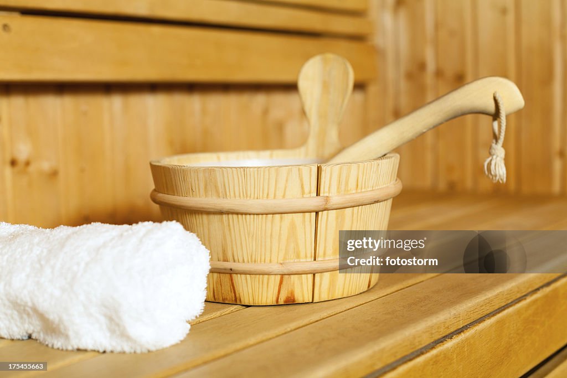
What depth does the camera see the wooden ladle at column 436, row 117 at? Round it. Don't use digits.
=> one hundred centimetres
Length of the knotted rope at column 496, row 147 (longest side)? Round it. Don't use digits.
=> nine centimetres
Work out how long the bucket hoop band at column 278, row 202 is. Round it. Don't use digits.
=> twenty-four centimetres
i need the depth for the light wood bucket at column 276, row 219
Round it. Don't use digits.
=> ninety-one centimetres
